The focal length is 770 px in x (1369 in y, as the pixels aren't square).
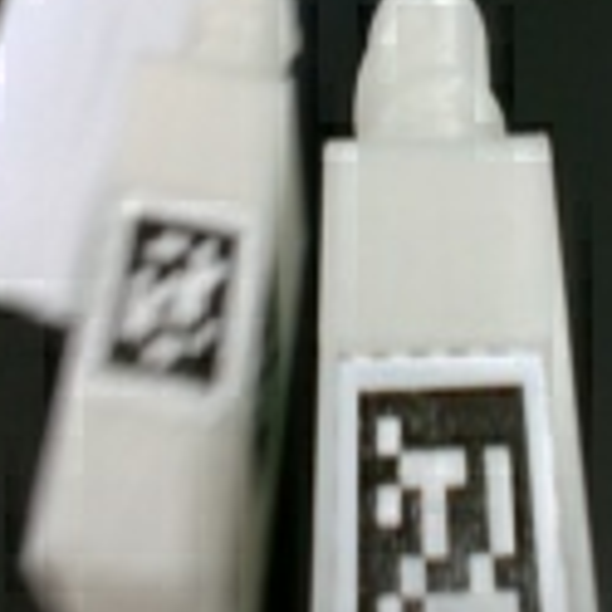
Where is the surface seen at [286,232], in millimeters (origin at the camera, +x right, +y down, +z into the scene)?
(-4, -8, 159)

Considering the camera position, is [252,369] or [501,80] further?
[501,80]

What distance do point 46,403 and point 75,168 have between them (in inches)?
1.39

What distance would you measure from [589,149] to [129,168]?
0.109 metres

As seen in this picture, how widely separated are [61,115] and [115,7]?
22 mm

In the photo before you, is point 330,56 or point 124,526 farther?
point 330,56

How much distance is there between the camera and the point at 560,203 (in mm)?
181

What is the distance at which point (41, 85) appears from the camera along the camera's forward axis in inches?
7.87

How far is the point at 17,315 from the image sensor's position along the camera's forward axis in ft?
0.589

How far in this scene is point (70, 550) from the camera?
13.1 centimetres

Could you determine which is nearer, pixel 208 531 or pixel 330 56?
pixel 208 531

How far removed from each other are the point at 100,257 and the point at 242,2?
0.155 feet

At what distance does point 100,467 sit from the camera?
5.29 inches

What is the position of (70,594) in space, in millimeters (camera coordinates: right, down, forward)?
(-38, 27, 134)

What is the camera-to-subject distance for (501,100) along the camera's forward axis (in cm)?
19.1

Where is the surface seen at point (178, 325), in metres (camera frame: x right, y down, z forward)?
(-0.022, 0.002, 0.142)

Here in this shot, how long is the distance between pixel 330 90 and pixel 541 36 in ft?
0.184

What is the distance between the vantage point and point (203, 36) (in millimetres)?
171

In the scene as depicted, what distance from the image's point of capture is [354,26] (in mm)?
201

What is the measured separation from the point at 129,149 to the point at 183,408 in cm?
3.5

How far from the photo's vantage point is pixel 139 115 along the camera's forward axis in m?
0.157
